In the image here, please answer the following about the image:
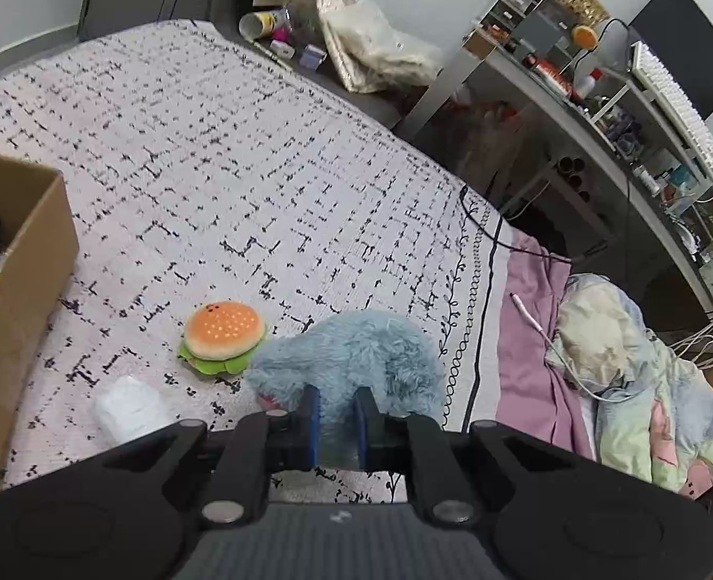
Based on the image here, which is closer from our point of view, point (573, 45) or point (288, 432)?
point (288, 432)

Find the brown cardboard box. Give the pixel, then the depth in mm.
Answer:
(20, 288), 157 mm

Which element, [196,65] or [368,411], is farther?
[196,65]

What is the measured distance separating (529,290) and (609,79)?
0.632m

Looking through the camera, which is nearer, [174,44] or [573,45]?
[174,44]

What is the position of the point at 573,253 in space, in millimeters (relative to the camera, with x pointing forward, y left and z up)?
(1030, -637, 111)

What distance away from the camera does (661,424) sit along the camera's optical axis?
43.3 cm

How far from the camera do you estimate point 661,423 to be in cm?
43.4

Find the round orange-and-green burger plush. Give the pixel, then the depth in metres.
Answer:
(222, 338), 0.238 metres

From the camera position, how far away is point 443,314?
0.408 m

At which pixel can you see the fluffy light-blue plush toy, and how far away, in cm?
[358, 351], 15.9 cm

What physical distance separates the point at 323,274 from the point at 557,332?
1.170 feet

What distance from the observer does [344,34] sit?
0.669m

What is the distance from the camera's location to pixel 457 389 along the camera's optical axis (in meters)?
0.367

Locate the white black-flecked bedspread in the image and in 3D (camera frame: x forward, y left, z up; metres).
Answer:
(236, 172), at (0.383, 0.123, 0.123)

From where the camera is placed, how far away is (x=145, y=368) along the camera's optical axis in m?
0.233

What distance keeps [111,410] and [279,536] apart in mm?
179

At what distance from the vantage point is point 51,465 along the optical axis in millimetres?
165

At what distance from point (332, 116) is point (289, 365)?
47.5cm

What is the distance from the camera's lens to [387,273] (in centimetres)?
39.7

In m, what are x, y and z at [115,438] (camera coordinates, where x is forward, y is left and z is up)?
(0.176, 0.133, -0.082)
